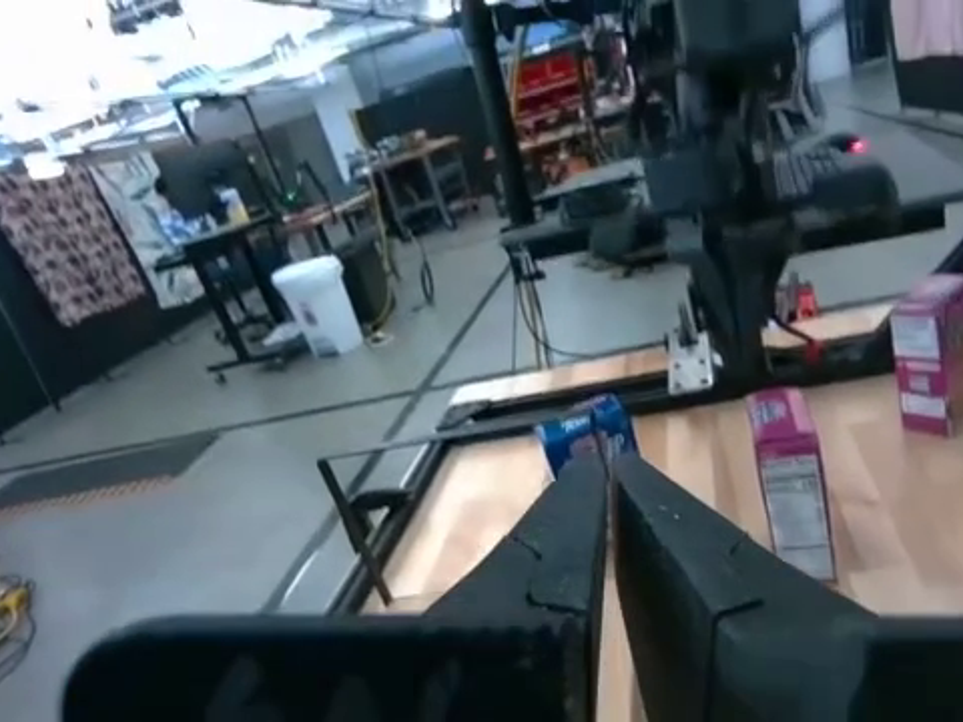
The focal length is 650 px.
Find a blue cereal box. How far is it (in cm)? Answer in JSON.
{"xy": [596, 422], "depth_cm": 51.6}
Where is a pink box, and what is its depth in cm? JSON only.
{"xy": [789, 458], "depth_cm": 42.4}
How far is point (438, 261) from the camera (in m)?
5.858
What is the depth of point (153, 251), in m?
5.476
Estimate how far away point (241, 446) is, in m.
3.407
